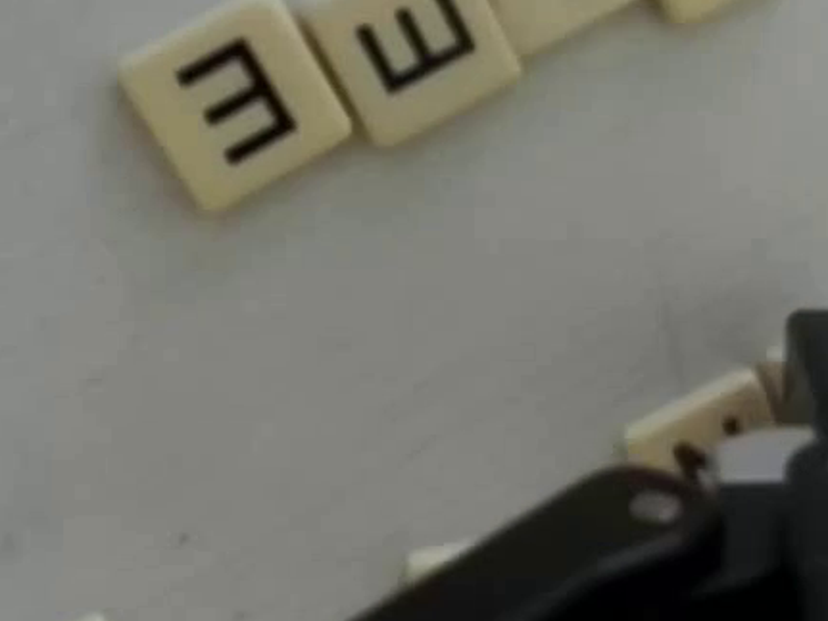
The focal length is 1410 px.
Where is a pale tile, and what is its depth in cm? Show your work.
Location: (406, 27)
Edge pixels: (338, 81), (487, 1)
Size in pixels = sqrt((487 - 338)^2 + (81 - 1)^2) = 169 px
Physical size: about 1.9 cm
Depth = focal length * physical size / size in pixels = 1410 * 1.9 / 169 = 15.9 cm
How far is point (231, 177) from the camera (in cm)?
15.1
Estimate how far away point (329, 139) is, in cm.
15.4
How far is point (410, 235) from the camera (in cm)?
16.1
